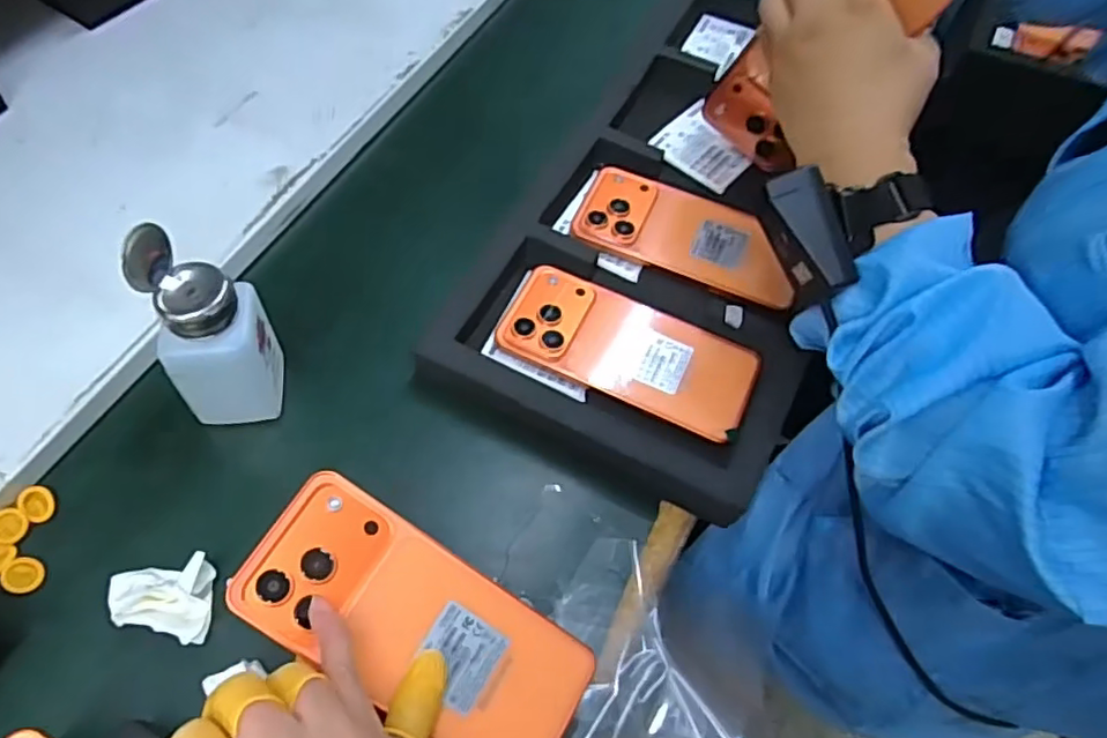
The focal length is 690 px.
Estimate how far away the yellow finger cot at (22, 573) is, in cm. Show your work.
Edges: (0, 576), (46, 575)
Real size across the line of sight: about 2.7 cm
Size in the image = sqrt((46 - 0)^2 + (576 - 575)^2) = 46 px
Depth = focal length * real size / size in the image = 690 * 2.7 / 46 = 40.5 cm
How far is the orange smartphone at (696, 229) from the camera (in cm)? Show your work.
Edges: (575, 212), (794, 293)
Real size across the line of sight: about 16.3 cm
Size in the image = sqrt((794 - 575)^2 + (293 - 212)^2) = 233 px
Depth = focal length * real size / size in the image = 690 * 16.3 / 233 = 48.3 cm
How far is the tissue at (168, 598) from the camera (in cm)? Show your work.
Edges: (106, 599), (213, 599)
Real size across the line of sight: about 5.7 cm
Size in the image = 213 - 106 = 107 px
Depth = focal length * real size / size in the image = 690 * 5.7 / 107 = 36.8 cm
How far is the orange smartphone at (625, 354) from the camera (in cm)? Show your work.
Edges: (509, 301), (748, 403)
Real size across the line of sight: about 16.8 cm
Size in the image = sqrt((748 - 509)^2 + (403 - 301)^2) = 260 px
Depth = focal length * real size / size in the image = 690 * 16.8 / 260 = 44.6 cm
